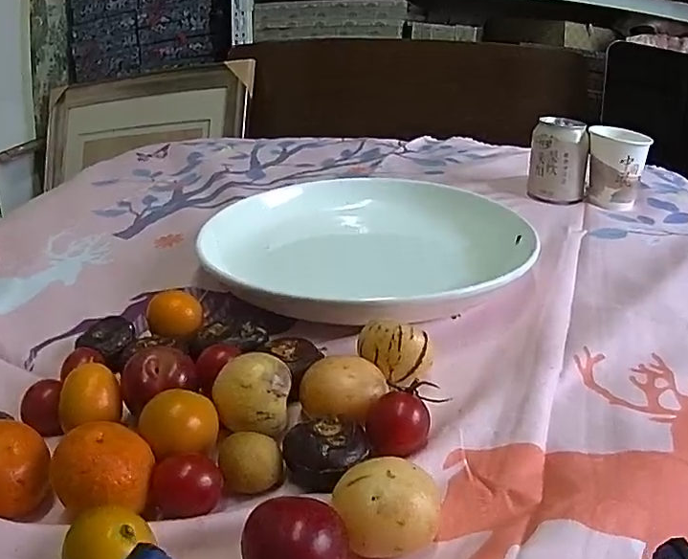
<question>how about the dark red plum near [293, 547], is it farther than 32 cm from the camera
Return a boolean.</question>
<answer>false</answer>
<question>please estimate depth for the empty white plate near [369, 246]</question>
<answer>about 48.7 cm</answer>
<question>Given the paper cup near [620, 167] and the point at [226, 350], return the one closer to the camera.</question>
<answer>the point at [226, 350]</answer>
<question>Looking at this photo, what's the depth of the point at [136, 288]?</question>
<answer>about 45.0 cm</answer>
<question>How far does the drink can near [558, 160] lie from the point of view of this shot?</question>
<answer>about 60.4 cm</answer>
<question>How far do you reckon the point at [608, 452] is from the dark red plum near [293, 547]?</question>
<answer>about 16.1 cm</answer>
